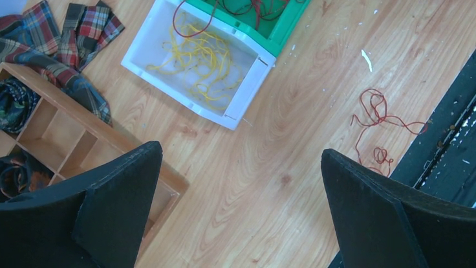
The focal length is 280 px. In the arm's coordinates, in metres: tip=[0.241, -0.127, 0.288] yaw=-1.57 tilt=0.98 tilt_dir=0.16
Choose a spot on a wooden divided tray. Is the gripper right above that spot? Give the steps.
Wooden divided tray: pixel (58, 145)
Going straight down, the gripper lands at: (285, 144)
Error right in the image ≈ -0.376 m
Error up in the image ≈ -0.009 m
Image right, in the arm's axes = (cos(yaw), sin(yaw)) = (cos(-1.57), sin(-1.57)) = (0.001, -1.000)
Image up, in the arm's axes = (-sin(yaw), cos(yaw)) = (1.000, 0.001)
Move = error right × image right + error up × image up = -0.376 × (0.001, -1.000) + (-0.009) × (1.000, 0.001) = (-0.009, 0.376) m
Goal = tip + move = (0.241, -0.127) + (-0.009, 0.376) = (0.232, 0.249) m
Length of the move = √((-0.009)² + 0.376²) = 0.376 m
Lined up (within 0.02 m)? 0.376 ≥ 0.02, so no
